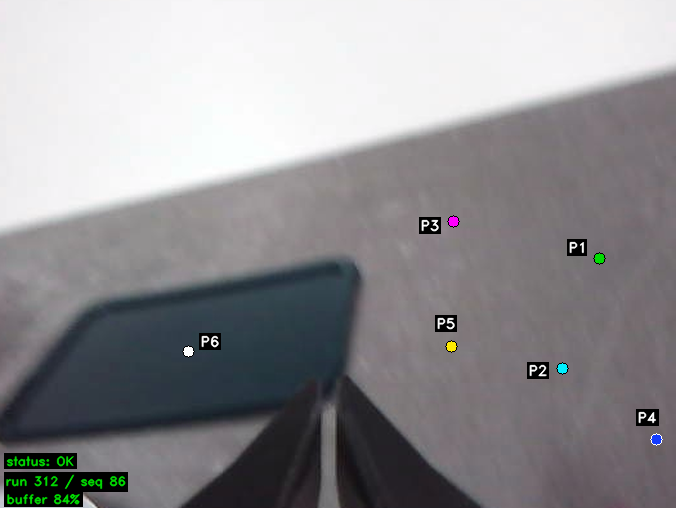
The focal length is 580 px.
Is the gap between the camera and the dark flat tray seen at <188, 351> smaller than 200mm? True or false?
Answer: False.
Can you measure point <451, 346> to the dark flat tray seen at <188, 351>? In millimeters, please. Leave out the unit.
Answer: 197
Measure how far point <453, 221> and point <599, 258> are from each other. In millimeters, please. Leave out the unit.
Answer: 132
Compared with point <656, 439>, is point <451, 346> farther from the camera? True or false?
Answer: True.
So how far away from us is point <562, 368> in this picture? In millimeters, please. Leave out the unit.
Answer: 321
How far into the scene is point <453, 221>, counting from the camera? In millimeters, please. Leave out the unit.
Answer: 499
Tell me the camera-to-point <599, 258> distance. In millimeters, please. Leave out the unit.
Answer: 396
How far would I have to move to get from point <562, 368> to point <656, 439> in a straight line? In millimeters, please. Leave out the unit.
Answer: 61
